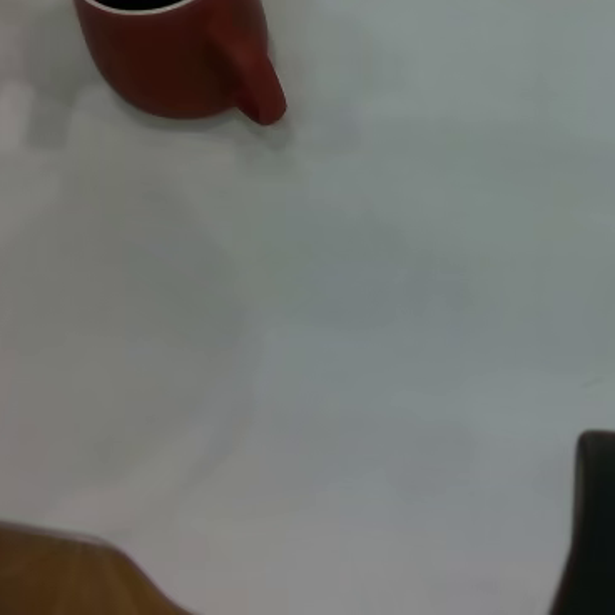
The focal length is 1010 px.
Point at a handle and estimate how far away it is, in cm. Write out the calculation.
Location: (258, 96)
Endpoints: (234, 34), (270, 124)
Apparent size = √((270 - 234)² + (124 - 34)²) = 97 px
Actual size ≈ 5.1 cm
Depth = focal length · actual size / apparent size = 1010 · 5.1 / 97 = 53.1 cm
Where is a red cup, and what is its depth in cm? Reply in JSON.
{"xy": [188, 59], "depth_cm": 53.6}
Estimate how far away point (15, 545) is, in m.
0.460
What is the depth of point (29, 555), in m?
0.458
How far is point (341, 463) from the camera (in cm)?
47.6
